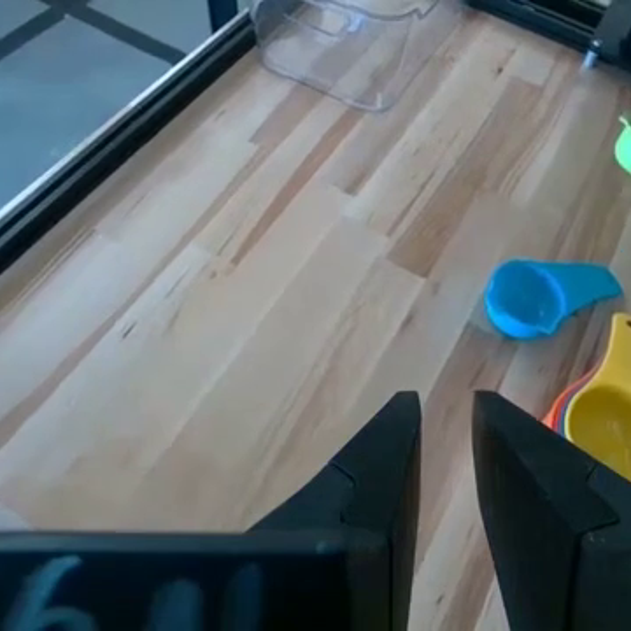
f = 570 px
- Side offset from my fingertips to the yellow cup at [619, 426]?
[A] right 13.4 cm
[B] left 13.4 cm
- A
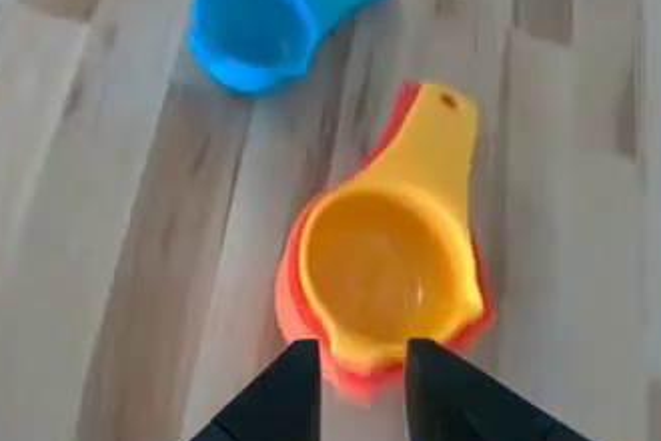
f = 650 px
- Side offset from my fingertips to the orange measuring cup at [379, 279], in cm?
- Right 1.9 cm.
